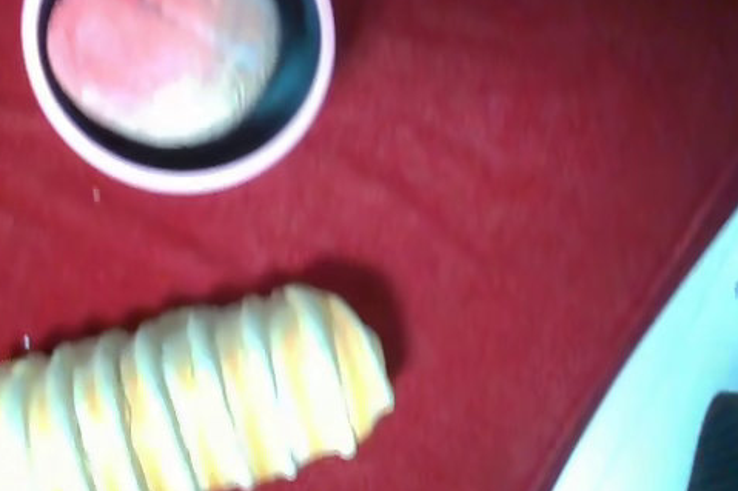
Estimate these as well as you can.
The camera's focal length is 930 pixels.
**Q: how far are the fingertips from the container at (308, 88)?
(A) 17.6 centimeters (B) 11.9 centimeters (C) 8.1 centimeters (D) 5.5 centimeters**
(A)

